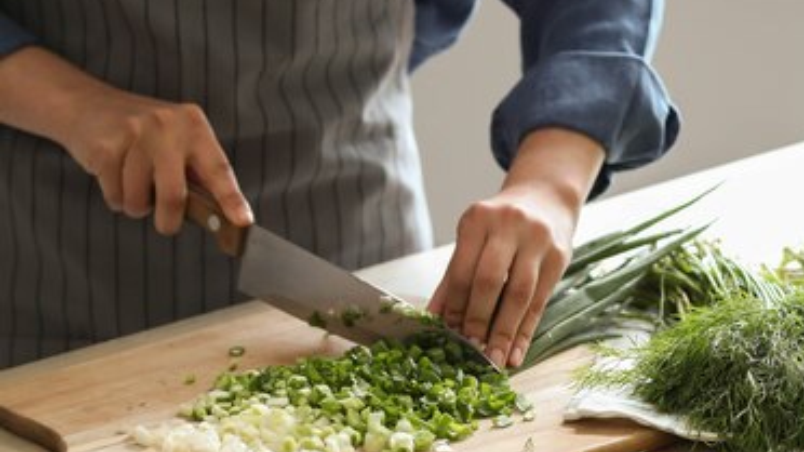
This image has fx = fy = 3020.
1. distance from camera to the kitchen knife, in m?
1.78
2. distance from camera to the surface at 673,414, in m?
1.67
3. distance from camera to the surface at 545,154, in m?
1.87
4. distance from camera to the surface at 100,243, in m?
1.97
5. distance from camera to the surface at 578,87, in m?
1.89
